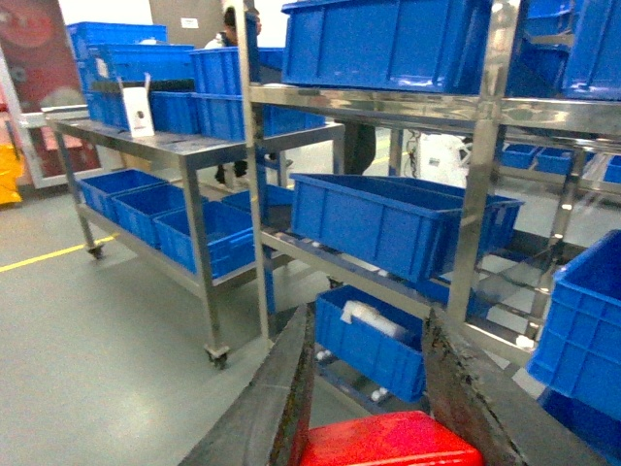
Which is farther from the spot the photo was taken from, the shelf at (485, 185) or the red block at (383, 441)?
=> The shelf
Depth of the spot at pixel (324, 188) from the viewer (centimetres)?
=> 104.4 centimetres
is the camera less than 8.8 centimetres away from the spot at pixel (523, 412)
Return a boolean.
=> True
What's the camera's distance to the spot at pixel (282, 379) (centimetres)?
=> 7.2 centimetres
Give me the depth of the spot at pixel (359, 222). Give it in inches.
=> 38.6 inches
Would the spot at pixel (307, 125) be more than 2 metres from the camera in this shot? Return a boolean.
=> False
